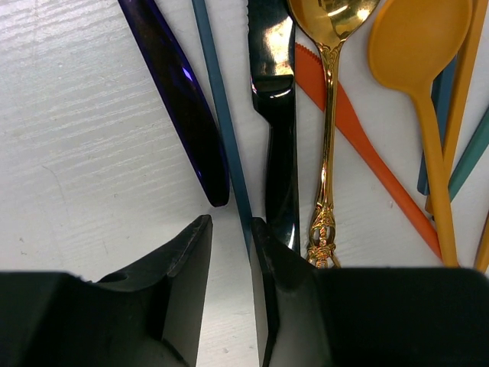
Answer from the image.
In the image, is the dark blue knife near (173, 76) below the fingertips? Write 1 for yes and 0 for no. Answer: 0.
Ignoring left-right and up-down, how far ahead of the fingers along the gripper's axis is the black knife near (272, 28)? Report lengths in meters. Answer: 0.040 m ahead.
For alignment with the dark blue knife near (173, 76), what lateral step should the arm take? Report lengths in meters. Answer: Roughly 0.022 m to the left.
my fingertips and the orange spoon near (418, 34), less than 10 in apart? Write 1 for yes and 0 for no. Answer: 1
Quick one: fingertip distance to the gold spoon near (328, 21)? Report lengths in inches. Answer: roughly 3.8 in
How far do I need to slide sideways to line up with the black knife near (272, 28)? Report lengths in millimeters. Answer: From here, 17 mm to the right.
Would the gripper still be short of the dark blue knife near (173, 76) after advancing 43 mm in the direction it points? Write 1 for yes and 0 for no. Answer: 0
